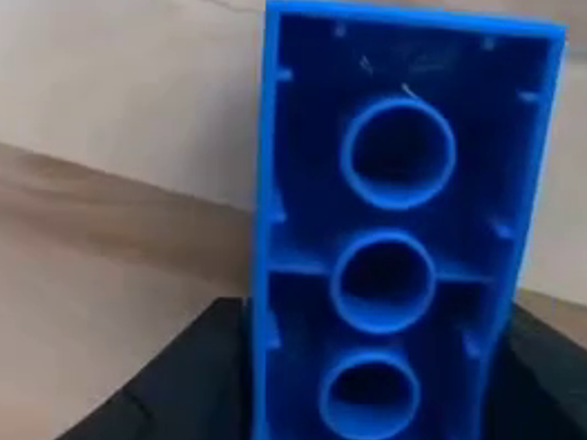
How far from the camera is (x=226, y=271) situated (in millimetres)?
111

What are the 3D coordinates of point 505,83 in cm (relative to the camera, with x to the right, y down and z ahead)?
(2.5, -1.6, 8.4)

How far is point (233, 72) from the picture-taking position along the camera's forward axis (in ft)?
0.331

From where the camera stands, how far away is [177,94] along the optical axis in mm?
102

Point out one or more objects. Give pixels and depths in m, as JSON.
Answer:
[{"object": "blue block", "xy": [396, 255], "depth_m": 0.091}]

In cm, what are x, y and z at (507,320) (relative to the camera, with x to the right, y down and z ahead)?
(2.5, 1.2, 8.7)

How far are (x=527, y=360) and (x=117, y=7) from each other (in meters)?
0.069

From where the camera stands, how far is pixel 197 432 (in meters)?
0.066

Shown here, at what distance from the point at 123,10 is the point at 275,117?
0.030 metres

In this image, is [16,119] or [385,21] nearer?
[385,21]

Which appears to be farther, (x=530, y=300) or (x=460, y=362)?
(x=530, y=300)

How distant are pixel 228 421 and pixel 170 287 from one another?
0.040 meters

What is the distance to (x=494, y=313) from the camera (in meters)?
0.086

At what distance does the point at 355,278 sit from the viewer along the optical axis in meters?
0.094

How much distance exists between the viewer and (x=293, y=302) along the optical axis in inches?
3.72

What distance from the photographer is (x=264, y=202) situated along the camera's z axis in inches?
3.25

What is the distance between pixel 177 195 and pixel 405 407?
1.73 inches

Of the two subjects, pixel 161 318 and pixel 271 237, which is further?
pixel 161 318
